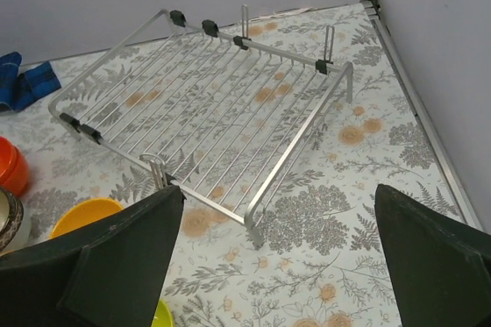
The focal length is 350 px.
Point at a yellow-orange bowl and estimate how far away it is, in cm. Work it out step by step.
Location: (90, 210)
Opposite edges: (54, 225), (115, 200)
Apparent span = sqrt((115 - 54)**2 + (225 - 200)**2) = 66 px
True span ~ 8.7 cm
Depth = focal length * true span / apparent span = 350 * 8.7 / 66 = 46.1 cm
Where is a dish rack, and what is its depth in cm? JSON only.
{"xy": [219, 109], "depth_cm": 63.6}
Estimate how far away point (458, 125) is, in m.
0.505
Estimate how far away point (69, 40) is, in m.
0.783
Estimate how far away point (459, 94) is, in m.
0.490
